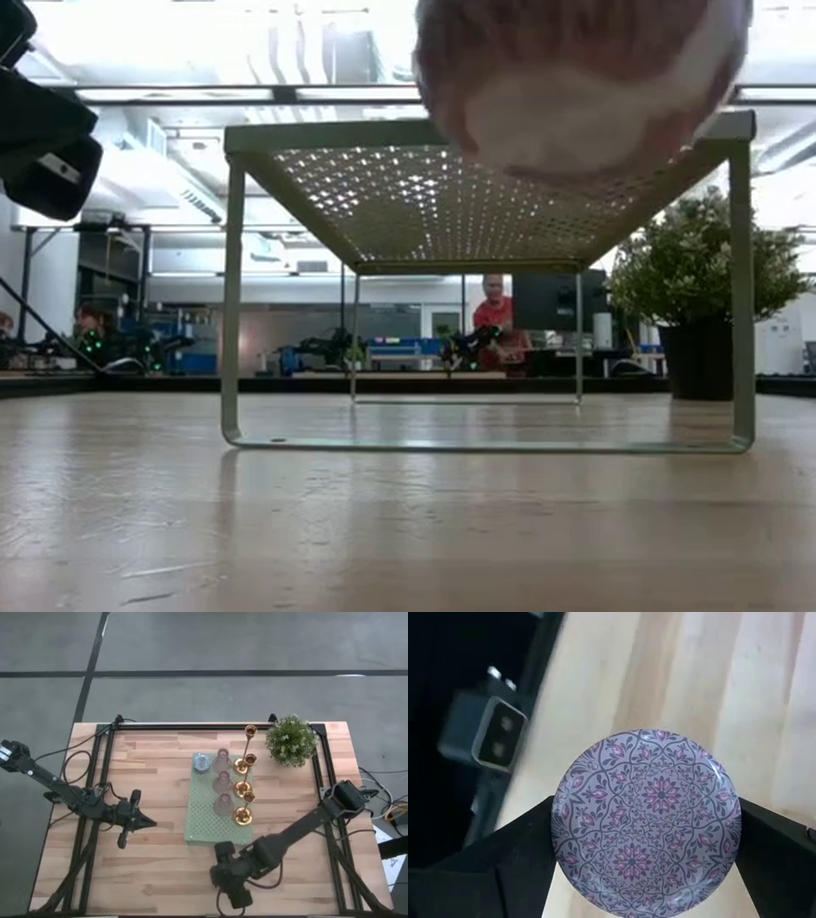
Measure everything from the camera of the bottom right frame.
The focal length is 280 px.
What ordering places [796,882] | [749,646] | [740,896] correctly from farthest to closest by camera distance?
[749,646] → [740,896] → [796,882]

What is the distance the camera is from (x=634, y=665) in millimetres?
214

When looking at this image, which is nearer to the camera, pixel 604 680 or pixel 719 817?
pixel 719 817

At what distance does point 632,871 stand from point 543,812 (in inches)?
1.32

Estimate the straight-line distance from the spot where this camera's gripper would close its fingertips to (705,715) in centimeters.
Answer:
12.0

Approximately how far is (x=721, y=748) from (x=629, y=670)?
0.091m

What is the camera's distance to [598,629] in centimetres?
22.3

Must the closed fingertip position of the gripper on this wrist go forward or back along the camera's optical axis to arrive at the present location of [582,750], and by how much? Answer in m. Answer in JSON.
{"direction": "forward", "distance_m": 0.099}

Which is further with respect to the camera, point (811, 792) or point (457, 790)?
point (457, 790)

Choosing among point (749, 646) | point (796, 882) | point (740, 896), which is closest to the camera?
point (796, 882)

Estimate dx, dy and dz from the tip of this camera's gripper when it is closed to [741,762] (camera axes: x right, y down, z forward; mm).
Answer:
(77, -20, 84)

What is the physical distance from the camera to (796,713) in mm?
194

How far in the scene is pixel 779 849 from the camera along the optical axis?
0.238 ft

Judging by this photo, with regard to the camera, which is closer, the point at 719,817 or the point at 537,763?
the point at 719,817

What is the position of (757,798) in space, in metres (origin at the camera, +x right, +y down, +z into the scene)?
(0.100, 0.023, 0.188)

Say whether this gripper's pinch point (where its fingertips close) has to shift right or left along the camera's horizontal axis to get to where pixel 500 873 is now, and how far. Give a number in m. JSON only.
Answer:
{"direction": "left", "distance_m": 0.038}

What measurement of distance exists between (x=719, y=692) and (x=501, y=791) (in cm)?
17.9

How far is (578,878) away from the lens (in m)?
0.087

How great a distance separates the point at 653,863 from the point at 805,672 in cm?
19.8

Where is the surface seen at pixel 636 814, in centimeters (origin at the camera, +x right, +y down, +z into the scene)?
(0.8, 1.5, 8.6)

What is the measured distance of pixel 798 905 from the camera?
67 millimetres

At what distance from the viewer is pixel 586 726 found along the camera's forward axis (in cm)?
21.1

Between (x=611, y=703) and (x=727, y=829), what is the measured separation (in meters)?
0.148

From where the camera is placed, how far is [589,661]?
0.719 feet

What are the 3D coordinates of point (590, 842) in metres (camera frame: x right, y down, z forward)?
(-0.007, 0.024, 0.087)

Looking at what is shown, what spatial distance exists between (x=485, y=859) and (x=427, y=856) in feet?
0.639

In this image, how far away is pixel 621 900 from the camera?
3.41 inches
